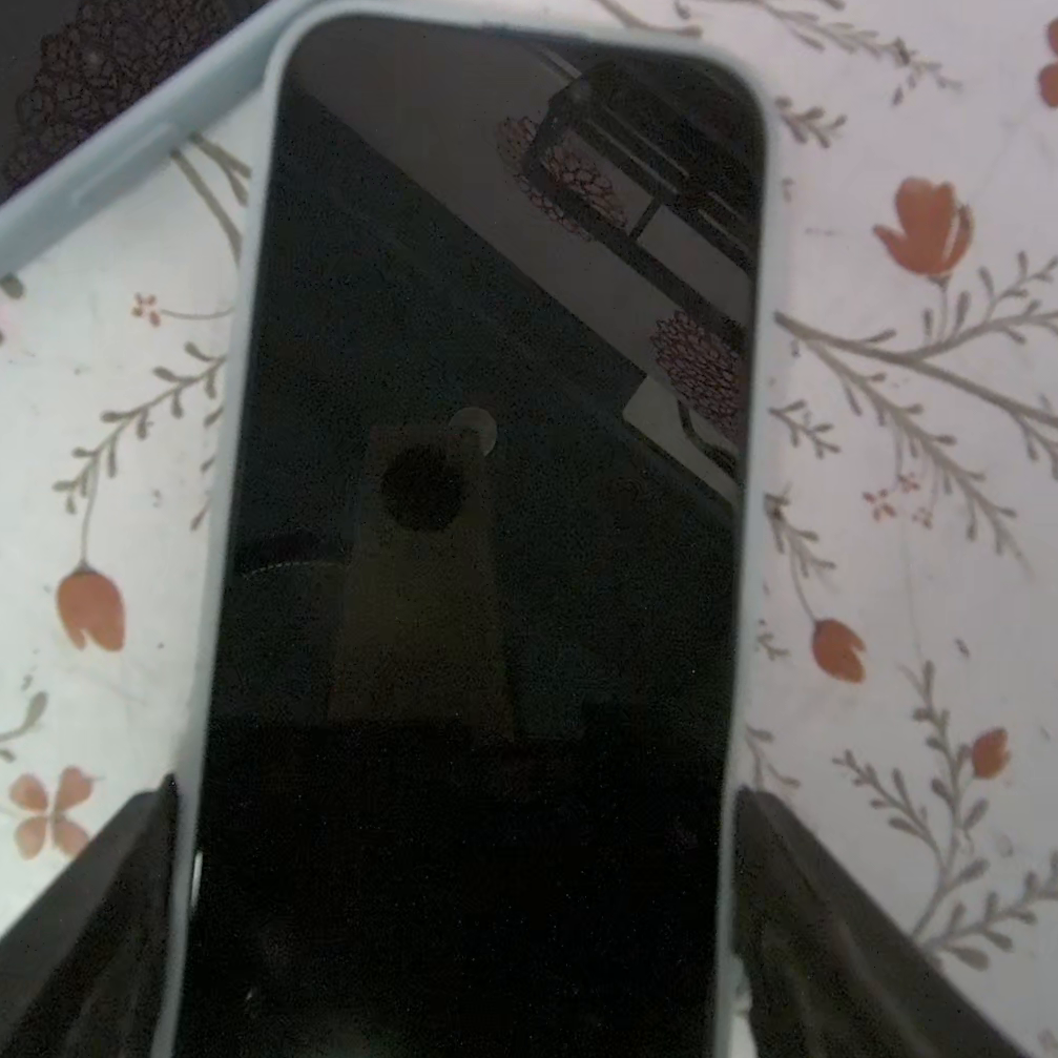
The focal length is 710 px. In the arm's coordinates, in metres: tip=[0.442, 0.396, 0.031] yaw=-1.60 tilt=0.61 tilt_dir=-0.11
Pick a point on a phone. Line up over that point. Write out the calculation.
Phone: at (452, 847)
Where the gripper would land: (448, 835)
Error right in the image ≈ 0.000 m
Error up in the image ≈ -0.001 m
Image right, in the arm's axes = (cos(yaw), sin(yaw)) = (cos(-1.60), sin(-1.60)) = (-0.029, -1.000)
Image up, in the arm's axes = (-sin(yaw), cos(yaw)) = (1.000, -0.029)
Move = error right × image right + error up × image up = 0.000 × (-0.029, -1.000) + (-0.001) × (1.000, -0.029) = (-0.001, 0.000) m
Goal = tip + move = (0.442, 0.396) + (-0.001, 0.000) = (0.441, 0.396) m
Length of the move = √((-0.001)² + 0.000²) = 0.001 m
Lined up to begin with (within 0.02 m)? 0.001 < 0.02, so yes
